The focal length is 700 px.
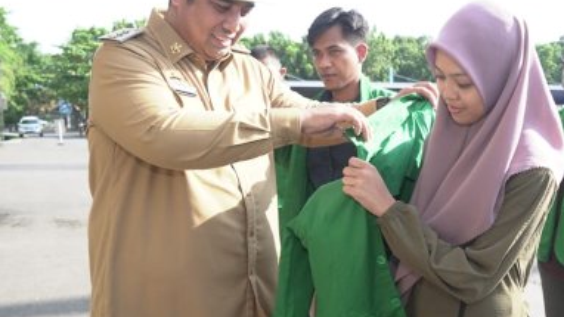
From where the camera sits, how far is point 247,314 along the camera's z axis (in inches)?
89.3

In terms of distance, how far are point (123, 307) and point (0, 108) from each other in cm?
5168

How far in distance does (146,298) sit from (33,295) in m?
4.97

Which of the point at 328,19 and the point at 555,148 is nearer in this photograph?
the point at 555,148

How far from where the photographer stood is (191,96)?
2.23 metres

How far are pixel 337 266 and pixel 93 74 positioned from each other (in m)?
0.92

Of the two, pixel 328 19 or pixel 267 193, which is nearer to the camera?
pixel 267 193

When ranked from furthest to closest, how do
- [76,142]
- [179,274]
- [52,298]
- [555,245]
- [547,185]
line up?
[76,142]
[52,298]
[555,245]
[179,274]
[547,185]

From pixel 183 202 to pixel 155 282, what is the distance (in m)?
0.25

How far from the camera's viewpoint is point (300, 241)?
2.10 meters

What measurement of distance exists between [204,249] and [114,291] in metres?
0.29

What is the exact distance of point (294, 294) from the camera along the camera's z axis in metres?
2.10

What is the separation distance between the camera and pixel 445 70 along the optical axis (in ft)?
6.46

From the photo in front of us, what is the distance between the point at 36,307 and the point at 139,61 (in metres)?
4.77

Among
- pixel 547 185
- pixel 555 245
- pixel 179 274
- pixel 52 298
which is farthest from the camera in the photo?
pixel 52 298

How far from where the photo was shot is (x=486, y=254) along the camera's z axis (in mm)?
1815

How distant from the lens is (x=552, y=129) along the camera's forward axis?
6.44 ft

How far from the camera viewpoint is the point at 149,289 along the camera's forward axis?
7.02 ft

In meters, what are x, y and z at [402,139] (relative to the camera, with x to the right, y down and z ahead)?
(0.39, -0.06, 2.26)

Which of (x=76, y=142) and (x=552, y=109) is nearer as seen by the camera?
(x=552, y=109)

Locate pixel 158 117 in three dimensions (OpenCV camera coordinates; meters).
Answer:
(-0.34, -0.11, 1.99)

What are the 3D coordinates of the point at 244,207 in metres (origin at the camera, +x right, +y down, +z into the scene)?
(-0.12, 0.16, 2.30)

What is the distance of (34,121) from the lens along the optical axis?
54470 mm
